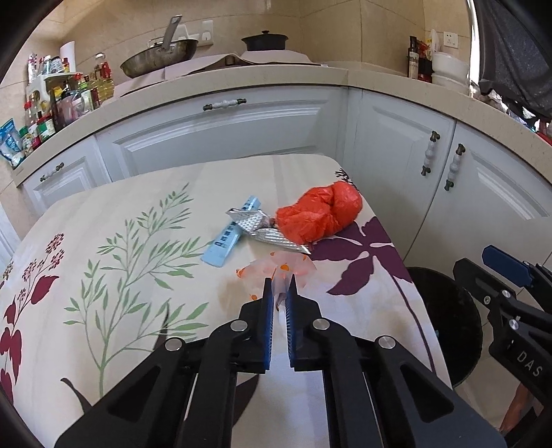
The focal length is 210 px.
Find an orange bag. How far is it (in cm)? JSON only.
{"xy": [324, 210], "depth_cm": 16.6}
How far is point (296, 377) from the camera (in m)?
0.109
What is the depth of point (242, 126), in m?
0.549
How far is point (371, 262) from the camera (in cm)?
17.4
